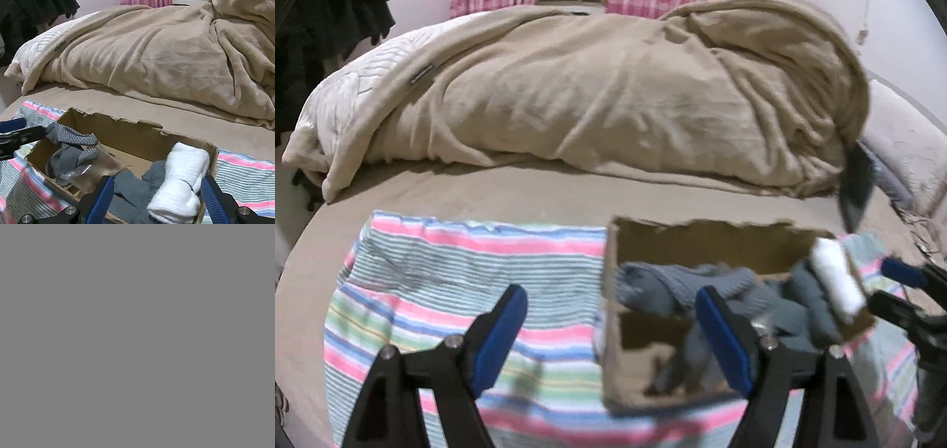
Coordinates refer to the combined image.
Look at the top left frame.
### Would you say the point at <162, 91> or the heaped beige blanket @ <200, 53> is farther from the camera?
The point at <162, 91>

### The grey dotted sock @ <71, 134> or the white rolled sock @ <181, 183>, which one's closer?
The white rolled sock

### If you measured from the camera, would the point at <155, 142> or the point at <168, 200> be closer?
The point at <168, 200>

